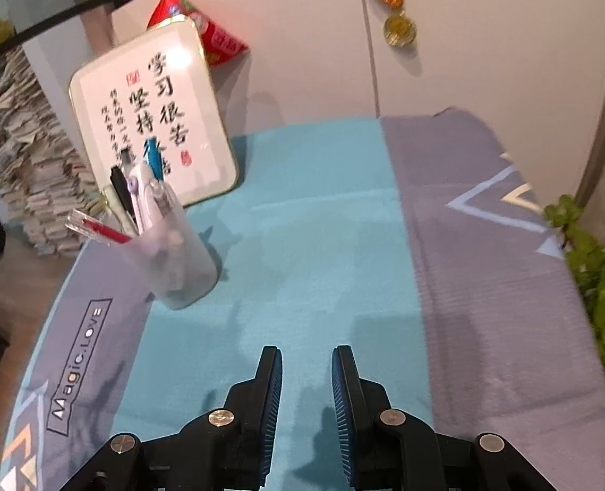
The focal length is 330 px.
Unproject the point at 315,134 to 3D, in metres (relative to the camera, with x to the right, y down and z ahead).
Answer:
(0.018, -0.161, 0.454)

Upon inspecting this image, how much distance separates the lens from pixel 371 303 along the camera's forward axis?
252 millimetres

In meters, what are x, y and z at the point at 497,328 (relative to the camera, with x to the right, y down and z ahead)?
(0.148, 0.061, 0.210)

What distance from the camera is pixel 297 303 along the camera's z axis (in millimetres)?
267

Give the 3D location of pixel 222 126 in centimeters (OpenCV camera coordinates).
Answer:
(-9.5, -14.3, 36.5)

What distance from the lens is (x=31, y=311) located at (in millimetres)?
1120

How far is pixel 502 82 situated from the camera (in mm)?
500

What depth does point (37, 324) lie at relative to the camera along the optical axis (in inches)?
41.51

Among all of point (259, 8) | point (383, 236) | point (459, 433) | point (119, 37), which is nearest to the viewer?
point (459, 433)

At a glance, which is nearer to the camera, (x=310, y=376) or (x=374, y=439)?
(x=374, y=439)

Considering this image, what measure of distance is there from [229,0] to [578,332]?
0.697 meters

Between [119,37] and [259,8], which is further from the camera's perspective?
[119,37]

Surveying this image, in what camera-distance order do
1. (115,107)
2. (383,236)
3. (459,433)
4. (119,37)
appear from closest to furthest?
(459,433) → (383,236) → (115,107) → (119,37)

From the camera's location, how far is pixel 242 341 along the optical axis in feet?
0.826

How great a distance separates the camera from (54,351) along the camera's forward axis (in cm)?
28.0

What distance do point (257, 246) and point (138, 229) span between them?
0.382ft

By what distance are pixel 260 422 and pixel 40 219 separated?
161.0 cm

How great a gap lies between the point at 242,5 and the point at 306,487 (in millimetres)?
688

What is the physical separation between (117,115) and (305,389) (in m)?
0.381

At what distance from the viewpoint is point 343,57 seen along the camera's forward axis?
54.5 cm

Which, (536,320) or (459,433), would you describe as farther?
(536,320)

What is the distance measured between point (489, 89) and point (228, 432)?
2.289 ft

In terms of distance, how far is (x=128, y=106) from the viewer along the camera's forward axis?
0.343 m
